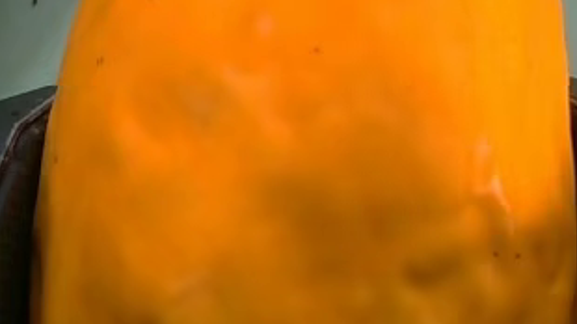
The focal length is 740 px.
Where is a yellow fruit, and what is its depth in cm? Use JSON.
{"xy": [308, 297], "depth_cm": 5.7}
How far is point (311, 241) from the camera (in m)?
0.058
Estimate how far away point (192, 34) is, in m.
0.062
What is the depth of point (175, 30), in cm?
6.3
